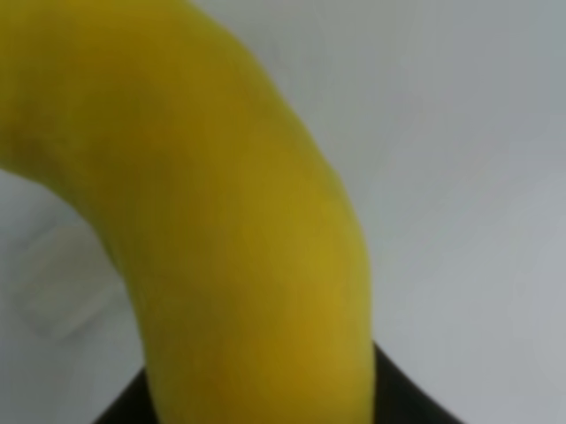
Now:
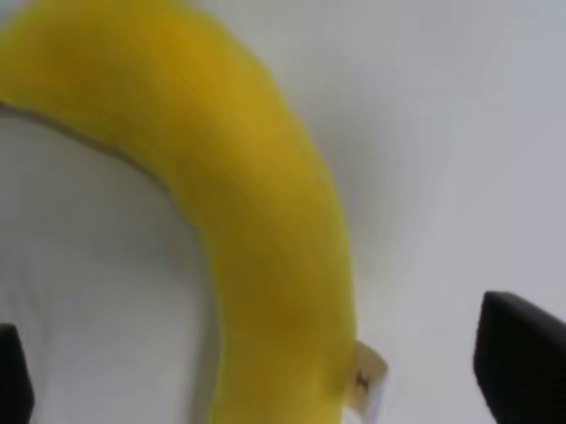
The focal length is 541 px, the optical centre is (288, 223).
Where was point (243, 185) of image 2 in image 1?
out of view
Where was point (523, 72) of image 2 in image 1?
out of view
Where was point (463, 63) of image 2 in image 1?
out of view
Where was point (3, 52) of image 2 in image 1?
out of view
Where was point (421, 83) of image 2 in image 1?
out of view
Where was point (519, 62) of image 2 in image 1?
out of view
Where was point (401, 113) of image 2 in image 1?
out of view
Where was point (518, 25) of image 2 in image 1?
out of view
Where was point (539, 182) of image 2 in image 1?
out of view
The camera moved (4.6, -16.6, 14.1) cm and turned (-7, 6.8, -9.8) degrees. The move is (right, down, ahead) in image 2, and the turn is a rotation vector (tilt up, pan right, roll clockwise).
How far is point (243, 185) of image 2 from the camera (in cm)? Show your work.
Same point in image 1: out of view, so can't triangulate
Depth by eye ≈ 17.6 cm
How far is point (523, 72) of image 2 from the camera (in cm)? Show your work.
Same point in image 1: out of view, so can't triangulate
Depth by eye ≈ 20.5 cm
